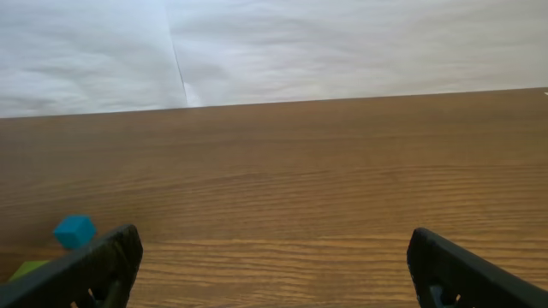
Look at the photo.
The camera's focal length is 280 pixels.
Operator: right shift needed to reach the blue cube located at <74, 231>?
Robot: no
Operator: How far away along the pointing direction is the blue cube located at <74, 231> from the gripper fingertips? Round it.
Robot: It's 5 in.
